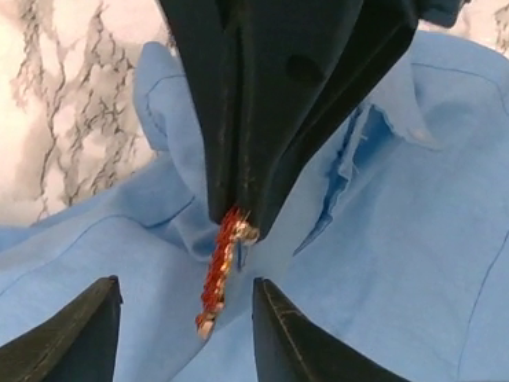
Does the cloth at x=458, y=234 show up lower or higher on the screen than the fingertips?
higher

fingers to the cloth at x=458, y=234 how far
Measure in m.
~0.228 m

